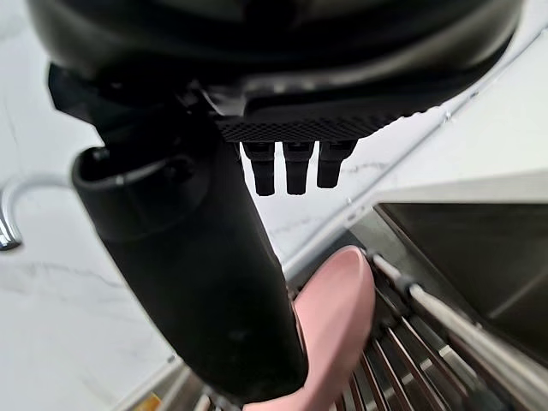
(1) Check whether the point at (x=513, y=224) lies at a greater depth than the point at (x=280, y=128).
Solution: yes
(2) Check whether the point at (x=343, y=353) lies at a greater depth than the point at (x=206, y=294).
Solution: yes
(3) Check whether the point at (x=71, y=203) lies at a greater depth than the point at (x=312, y=397).
Solution: yes
(4) What depth does the camera see the point at (x=98, y=304) at (cm)? Leave out the unit.
Solution: 52.9
